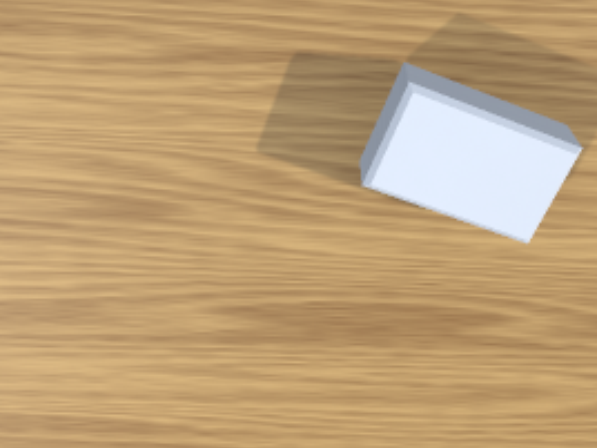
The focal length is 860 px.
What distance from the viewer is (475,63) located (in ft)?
0.669

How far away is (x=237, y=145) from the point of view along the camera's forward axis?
21.6 cm

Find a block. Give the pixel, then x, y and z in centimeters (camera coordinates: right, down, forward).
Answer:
(466, 154), at (3.9, -1.6, 19.7)

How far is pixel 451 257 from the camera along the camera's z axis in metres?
0.230

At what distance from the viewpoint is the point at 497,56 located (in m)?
0.203

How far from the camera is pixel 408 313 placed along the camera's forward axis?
9.42 inches

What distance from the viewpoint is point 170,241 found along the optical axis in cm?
23.0

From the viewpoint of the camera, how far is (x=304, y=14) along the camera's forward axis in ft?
0.655

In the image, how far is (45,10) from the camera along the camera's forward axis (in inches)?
7.91
